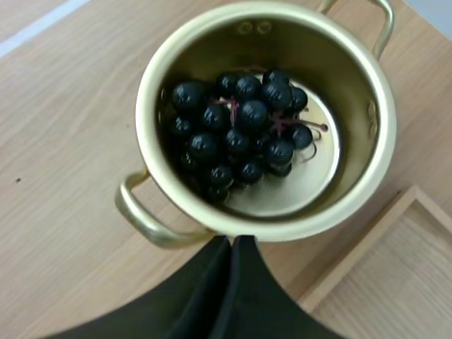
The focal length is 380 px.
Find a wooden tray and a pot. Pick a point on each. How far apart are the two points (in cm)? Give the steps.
Wooden tray: at (418, 295), depth ≈ 26.8 cm
Pot: at (294, 38), depth ≈ 27.3 cm
Gap in the image plane ≈ 20.8 cm
Depth gap = 27.3 - 26.8 = 0.5 cm
Straight-line distance = √(gap in the image plane² + depth gap²) = √(20.8² + 0.5²) = 20.8 cm
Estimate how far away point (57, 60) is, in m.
0.314
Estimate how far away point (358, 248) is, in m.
0.260
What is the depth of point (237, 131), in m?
0.242
